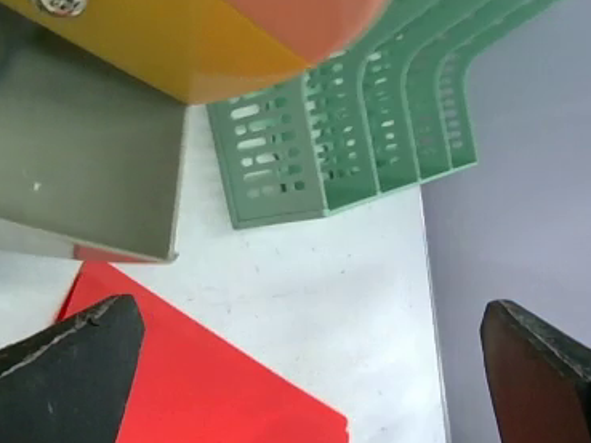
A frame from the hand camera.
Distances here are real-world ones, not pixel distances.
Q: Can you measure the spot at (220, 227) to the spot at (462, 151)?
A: around 33.7 centimetres
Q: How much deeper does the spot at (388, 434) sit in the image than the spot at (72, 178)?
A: around 28.8 centimetres
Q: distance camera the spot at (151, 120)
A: around 34.9 centimetres
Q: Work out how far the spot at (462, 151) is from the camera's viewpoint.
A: around 70.7 centimetres
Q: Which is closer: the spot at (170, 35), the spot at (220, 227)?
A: the spot at (170, 35)
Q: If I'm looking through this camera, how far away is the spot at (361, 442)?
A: around 60.4 centimetres
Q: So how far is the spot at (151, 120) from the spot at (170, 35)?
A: around 7.4 centimetres
